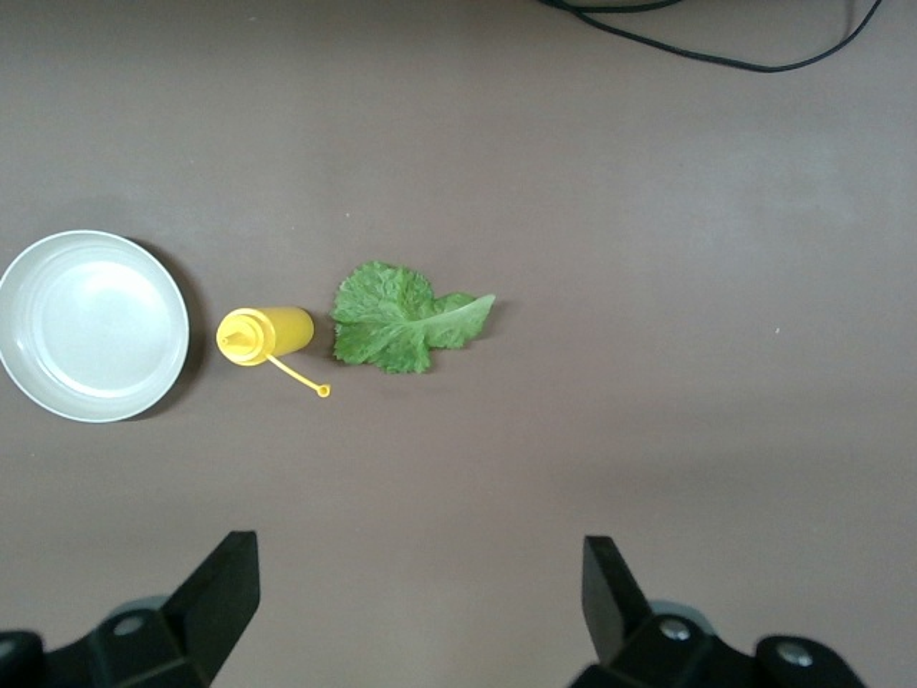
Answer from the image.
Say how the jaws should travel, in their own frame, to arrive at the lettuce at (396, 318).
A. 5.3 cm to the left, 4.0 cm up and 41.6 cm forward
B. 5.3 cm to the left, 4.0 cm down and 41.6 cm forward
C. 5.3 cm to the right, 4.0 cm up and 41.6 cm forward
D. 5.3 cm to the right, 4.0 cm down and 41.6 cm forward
A. 5.3 cm to the left, 4.0 cm up and 41.6 cm forward
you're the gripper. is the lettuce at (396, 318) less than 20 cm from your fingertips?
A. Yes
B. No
B. No
